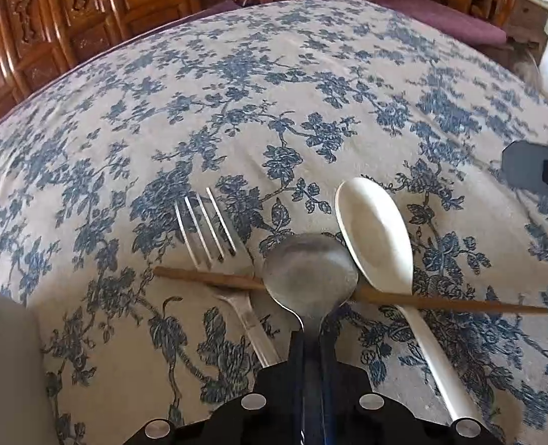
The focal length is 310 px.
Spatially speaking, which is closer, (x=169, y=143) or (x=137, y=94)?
(x=169, y=143)

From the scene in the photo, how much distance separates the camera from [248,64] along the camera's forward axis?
299mm

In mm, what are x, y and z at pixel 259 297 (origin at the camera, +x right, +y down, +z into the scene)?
(-7, 35, 142)

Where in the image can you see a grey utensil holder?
[5, 360]

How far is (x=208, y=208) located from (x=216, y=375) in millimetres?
94

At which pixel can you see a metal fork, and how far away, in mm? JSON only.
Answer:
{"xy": [212, 239], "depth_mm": 166}

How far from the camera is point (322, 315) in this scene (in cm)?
12.3

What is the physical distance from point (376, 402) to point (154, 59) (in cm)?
44.6

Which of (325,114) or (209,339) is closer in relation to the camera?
(209,339)

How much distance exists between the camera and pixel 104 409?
0.115 m

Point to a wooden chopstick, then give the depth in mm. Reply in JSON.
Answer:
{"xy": [454, 303], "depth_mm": 126}

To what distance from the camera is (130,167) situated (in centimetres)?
21.6

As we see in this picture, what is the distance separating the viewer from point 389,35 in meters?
0.344

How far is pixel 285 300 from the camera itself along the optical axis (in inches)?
5.13

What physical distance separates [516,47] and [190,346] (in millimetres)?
1717

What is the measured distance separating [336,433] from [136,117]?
0.961 feet

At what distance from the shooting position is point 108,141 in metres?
0.245

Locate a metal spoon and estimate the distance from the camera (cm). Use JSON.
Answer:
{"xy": [310, 274], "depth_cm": 13.7}

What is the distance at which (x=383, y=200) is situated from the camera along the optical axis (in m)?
0.145

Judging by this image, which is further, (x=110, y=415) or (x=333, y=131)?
(x=333, y=131)

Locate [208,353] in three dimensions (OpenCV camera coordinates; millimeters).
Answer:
(-31, 57, 129)

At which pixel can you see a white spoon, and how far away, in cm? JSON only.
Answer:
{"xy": [376, 239], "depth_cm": 14.0}
